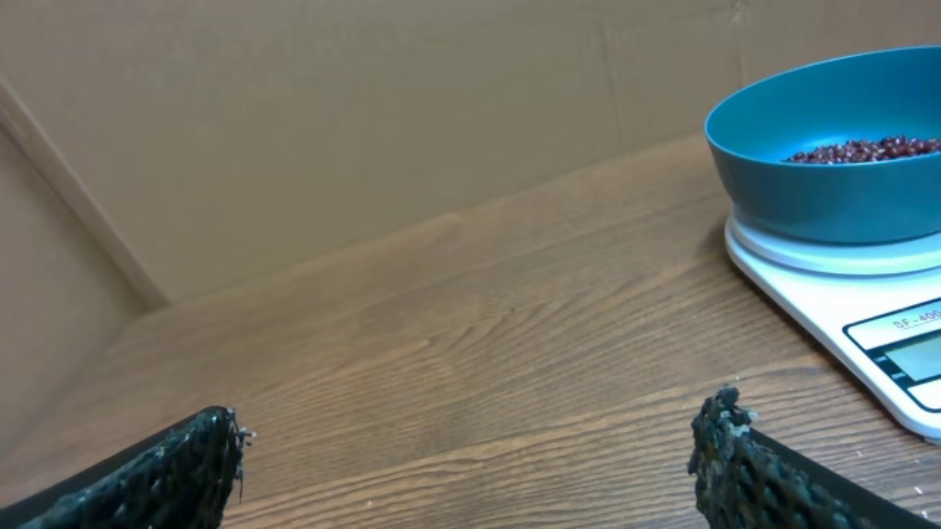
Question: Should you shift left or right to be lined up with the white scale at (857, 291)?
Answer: right

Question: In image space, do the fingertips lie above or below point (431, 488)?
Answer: above

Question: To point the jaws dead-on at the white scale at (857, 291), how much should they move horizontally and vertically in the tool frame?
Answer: right: 0.217 m and down: 0.058 m

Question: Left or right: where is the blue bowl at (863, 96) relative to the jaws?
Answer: right

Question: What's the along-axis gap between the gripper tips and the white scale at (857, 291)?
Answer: 0.162 m

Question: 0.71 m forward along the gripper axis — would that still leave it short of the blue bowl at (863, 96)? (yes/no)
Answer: no

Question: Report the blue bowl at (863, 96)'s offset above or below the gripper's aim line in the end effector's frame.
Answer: up: 0.032 m

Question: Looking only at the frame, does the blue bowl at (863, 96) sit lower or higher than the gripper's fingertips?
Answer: higher

